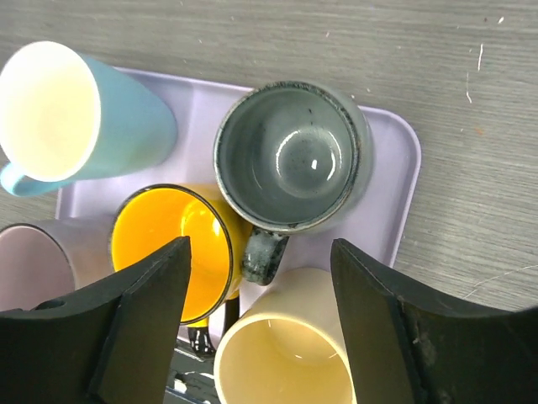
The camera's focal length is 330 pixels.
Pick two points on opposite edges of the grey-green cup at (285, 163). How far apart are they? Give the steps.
Physical size ≈ 8.5 cm
Edge pixels: (233, 209), (354, 104)
Apparent size = √((354 − 233)² + (209 − 104)²) = 160 px
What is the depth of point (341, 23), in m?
0.244
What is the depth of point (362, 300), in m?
0.102
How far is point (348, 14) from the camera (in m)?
0.242
